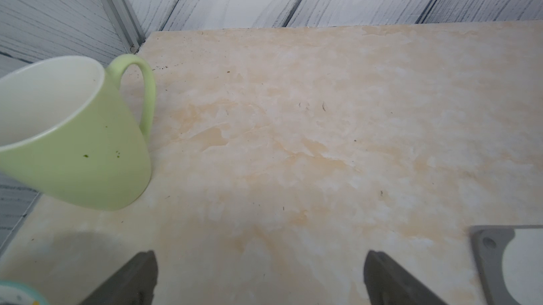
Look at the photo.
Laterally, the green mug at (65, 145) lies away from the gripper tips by 100 mm left.
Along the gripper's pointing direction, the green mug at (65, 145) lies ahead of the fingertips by 41 mm.
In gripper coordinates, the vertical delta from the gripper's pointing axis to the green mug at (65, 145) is 25 mm up.
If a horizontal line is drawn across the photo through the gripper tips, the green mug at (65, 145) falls above it.
